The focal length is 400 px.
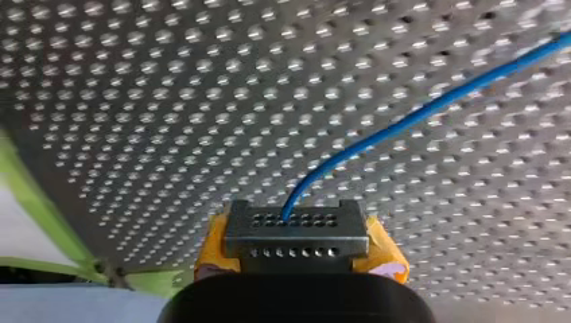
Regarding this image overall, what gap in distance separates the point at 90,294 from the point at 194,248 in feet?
0.690

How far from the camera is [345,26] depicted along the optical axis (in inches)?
8.62

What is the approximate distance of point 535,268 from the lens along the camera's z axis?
314 mm

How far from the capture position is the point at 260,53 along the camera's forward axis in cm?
24.1

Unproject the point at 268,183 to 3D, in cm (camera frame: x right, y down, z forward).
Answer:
(-1.5, 0.8, 31.8)

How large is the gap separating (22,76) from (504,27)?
12.47 inches

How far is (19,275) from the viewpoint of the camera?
1.816ft

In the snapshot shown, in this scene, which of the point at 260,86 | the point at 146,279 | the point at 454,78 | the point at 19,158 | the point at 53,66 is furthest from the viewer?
the point at 146,279

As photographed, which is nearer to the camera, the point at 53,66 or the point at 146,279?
the point at 53,66

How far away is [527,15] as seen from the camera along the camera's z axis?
0.643 feet

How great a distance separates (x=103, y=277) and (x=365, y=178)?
0.368m

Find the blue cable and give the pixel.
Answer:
(431, 106)

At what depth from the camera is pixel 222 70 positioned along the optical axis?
0.838 ft

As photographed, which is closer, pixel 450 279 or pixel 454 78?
pixel 454 78

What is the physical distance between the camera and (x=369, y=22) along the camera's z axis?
0.704 ft

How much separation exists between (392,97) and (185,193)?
19.7 centimetres

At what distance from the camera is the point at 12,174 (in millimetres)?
389

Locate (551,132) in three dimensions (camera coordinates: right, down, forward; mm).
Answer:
(152, -23, 234)

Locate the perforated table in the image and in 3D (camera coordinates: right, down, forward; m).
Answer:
(167, 101), at (-0.083, -0.050, 0.283)
